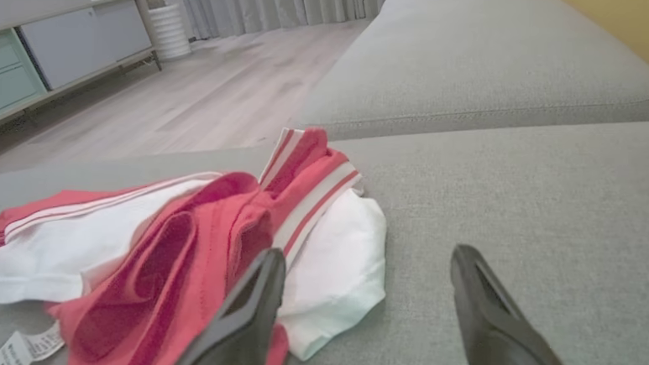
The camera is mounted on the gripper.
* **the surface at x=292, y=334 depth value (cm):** 19.9
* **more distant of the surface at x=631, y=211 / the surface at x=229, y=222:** surface at x=631, y=211
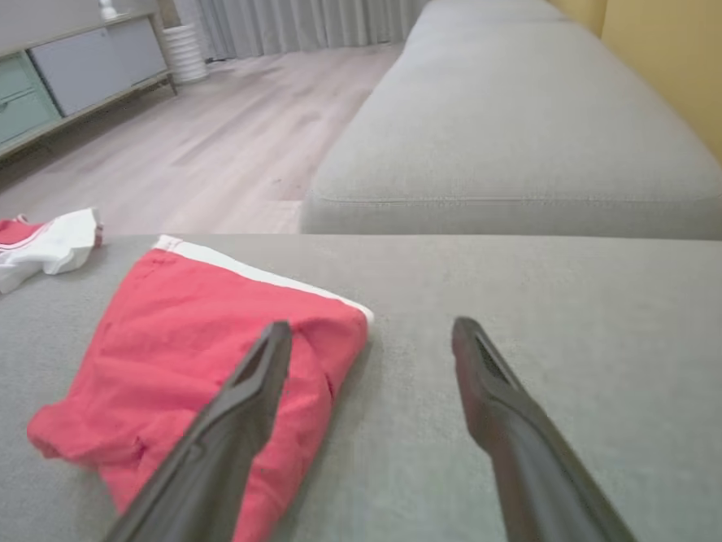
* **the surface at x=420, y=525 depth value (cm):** 16.8
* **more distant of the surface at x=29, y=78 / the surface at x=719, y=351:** surface at x=29, y=78
